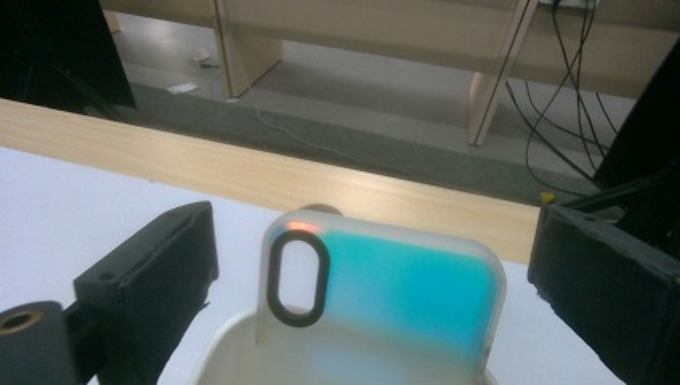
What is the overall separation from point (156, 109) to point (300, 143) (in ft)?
2.395

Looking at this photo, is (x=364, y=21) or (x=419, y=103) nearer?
(x=364, y=21)

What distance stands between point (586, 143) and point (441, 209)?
1.704 metres

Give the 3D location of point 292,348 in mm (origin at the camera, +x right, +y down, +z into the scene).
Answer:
(-16, 54, 120)

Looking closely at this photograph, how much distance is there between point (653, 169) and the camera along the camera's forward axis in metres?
1.047

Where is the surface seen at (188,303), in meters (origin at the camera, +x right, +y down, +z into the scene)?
(-0.035, 0.025, 0.079)

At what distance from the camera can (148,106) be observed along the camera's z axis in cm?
165.9

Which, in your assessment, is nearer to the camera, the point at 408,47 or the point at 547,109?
the point at 408,47

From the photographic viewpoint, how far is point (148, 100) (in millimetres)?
1699

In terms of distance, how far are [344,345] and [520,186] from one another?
148.9cm

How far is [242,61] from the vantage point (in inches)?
67.49

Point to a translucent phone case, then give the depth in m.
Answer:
(385, 289), 0.107 m

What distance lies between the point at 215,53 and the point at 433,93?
133.4cm

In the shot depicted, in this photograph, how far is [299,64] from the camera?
2108 mm

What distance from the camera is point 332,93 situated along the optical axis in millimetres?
1868

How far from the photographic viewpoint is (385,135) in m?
1.612

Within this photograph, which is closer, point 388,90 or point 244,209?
point 244,209

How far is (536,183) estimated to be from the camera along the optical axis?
1425mm
